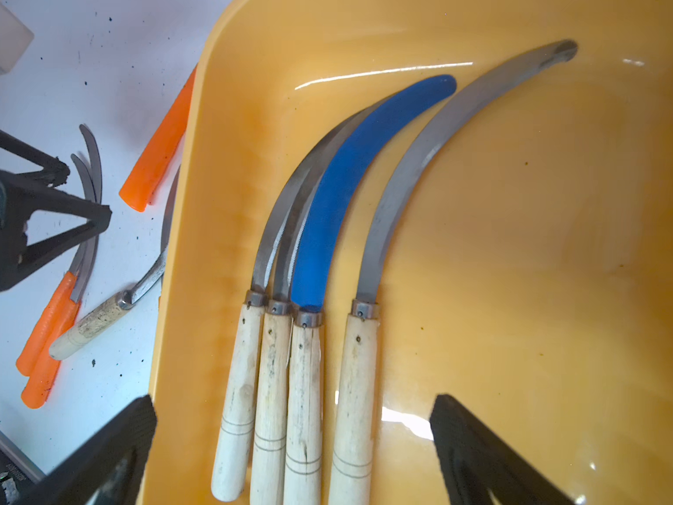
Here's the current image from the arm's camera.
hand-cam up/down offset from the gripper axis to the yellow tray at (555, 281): 5 mm up
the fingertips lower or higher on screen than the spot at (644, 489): higher
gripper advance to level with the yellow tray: 67 mm
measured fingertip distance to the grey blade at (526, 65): 195 mm
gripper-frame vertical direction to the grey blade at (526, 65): up
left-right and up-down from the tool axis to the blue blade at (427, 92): 78 mm to the right, then 87 mm up
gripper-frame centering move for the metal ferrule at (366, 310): 41 mm to the right, then 23 mm down
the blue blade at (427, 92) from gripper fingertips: 180 mm
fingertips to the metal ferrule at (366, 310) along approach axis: 79 mm
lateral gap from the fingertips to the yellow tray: 134 mm to the right
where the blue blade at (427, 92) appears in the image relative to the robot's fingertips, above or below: above
